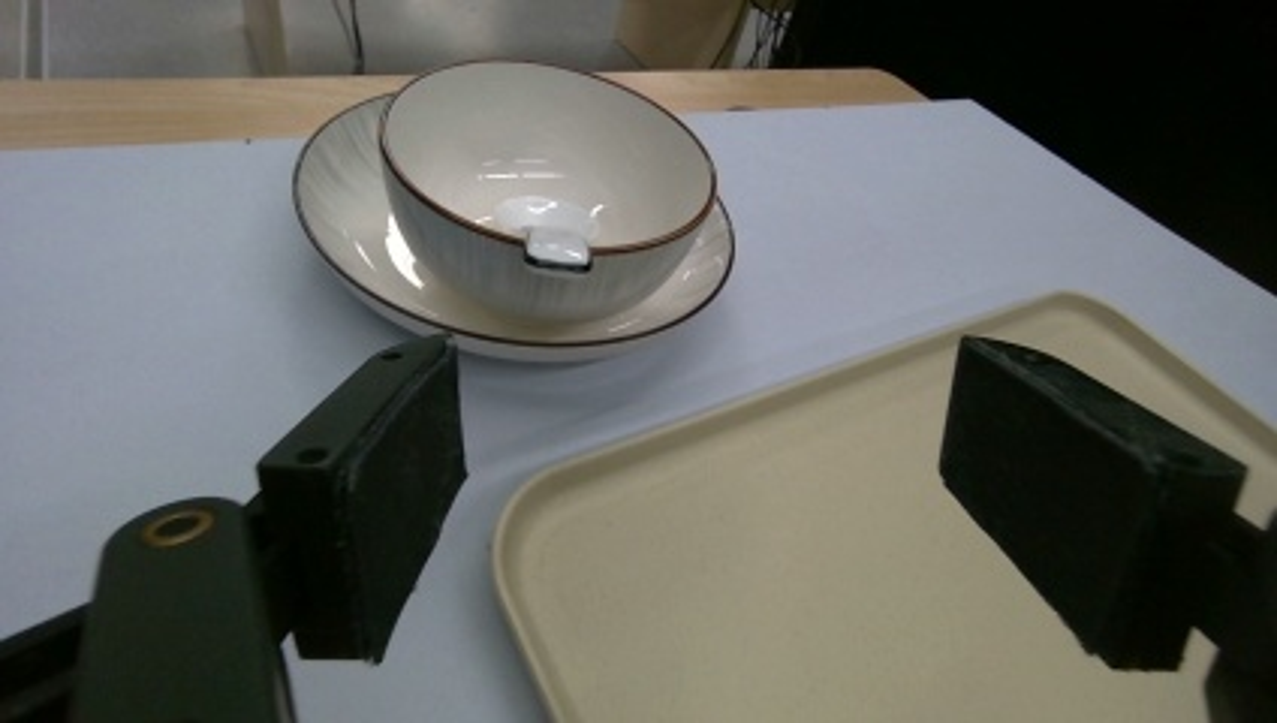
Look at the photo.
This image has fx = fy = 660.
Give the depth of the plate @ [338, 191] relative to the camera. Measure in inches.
10.3 inches
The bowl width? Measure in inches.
4.4 inches
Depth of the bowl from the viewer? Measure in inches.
11.0 inches
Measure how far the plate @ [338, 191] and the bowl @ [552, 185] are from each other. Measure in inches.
3.4 inches
